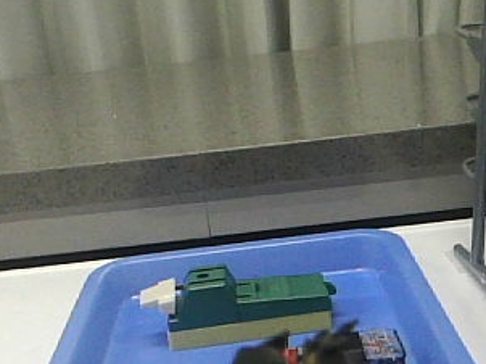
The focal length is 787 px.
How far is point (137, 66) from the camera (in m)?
1.297
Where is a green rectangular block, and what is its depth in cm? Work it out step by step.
Location: (253, 301)
Endpoints: (174, 310), (333, 291)
Size in pixels = √((333 − 174)² + (310 − 291)²) = 160 px
Real size ≈ 11.5 cm
Distance = focal length × real size / size in pixels = 787 × 11.5 / 160 = 56.6 cm
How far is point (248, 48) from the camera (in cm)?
129.9
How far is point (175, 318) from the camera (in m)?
0.566
